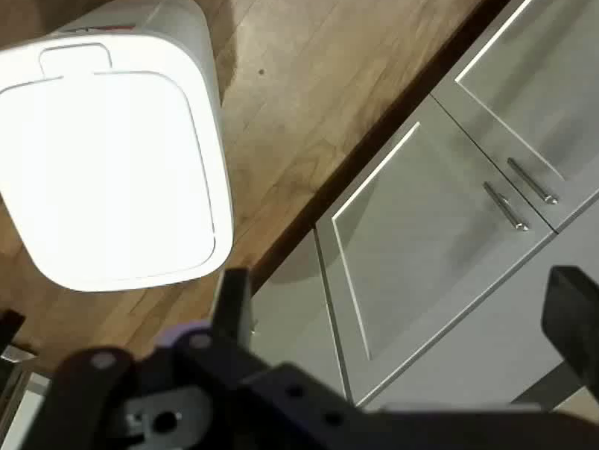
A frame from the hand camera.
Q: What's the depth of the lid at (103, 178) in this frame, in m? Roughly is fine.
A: 0.78 m.
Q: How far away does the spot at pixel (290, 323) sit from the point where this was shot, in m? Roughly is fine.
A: 1.23 m.
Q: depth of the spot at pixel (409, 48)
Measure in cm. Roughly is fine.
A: 130 cm.
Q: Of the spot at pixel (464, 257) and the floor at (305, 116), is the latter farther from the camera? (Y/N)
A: Y.
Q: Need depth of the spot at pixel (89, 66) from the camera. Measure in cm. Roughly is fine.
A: 70 cm.
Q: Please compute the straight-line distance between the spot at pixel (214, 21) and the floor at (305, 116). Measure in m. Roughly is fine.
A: 0.30 m.
